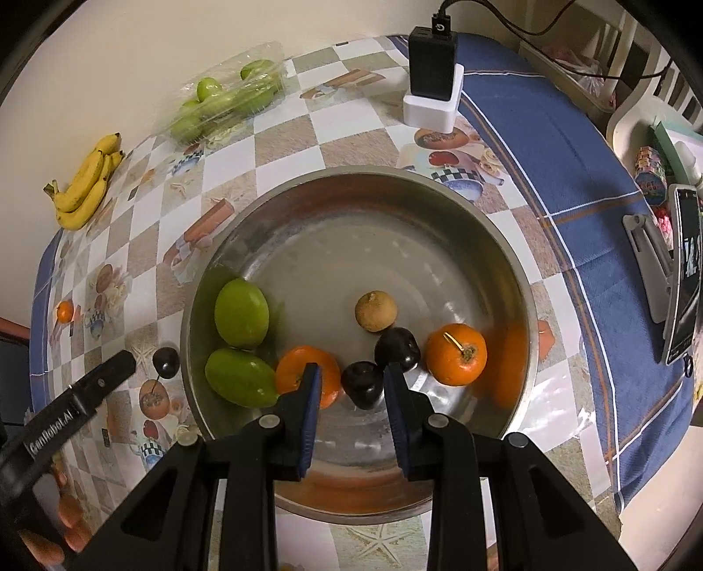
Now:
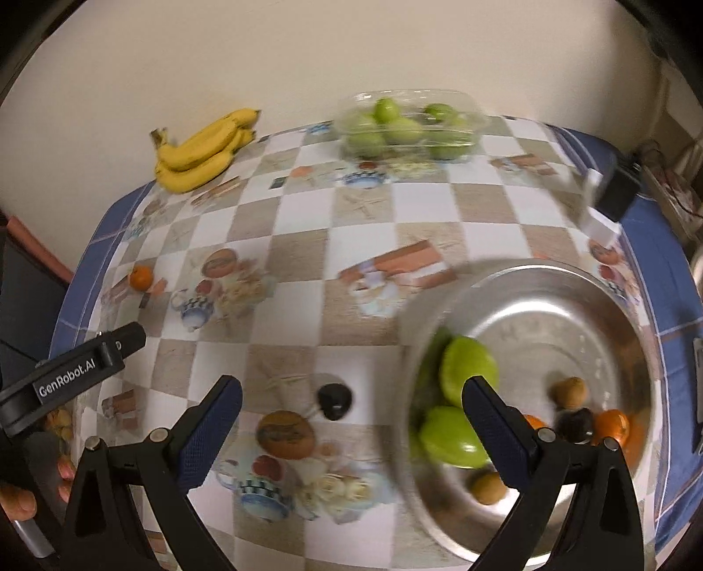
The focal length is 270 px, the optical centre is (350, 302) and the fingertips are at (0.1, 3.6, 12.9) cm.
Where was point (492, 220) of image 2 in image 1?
[288, 153]
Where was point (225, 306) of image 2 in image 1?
[109, 311]
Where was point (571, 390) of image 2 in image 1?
[363, 309]
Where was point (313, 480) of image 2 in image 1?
[173, 433]
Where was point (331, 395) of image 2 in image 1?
[162, 358]
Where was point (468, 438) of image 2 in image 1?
[233, 377]
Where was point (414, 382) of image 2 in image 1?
[191, 333]
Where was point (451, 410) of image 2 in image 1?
[222, 352]
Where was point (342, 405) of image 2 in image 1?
[168, 363]
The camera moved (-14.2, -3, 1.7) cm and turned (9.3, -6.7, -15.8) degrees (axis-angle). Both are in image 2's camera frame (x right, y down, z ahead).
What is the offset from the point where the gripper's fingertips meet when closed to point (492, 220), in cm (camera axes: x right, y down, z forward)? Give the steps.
In image 1: (288, 153)
Lens distortion: too large to triangulate
Depth by eye ≈ 24.0 cm
Right of the camera ≈ 14.5 cm
Down from the camera ≈ -8.3 cm
From the fingertips = (right, down, depth) - fingertips = (14.5, -8.3, 24.0) - (0.1, 3.6, 12.9) = (14.4, -11.9, 11.1) cm
Is that point where the fingertips would close? no
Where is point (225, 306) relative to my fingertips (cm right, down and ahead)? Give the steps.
In image 1: (109, 311)
Lens distortion: too large to triangulate
Depth by eye ≈ 25.7 cm
Right of the camera ≈ -12.8 cm
Down from the camera ≈ 0.5 cm
From the fingertips = (right, down, depth) - fingertips = (-12.8, 0.5, 25.7) - (0.1, 3.6, 12.9) = (-12.9, -3.1, 12.8) cm
Is that point where the fingertips would close? no
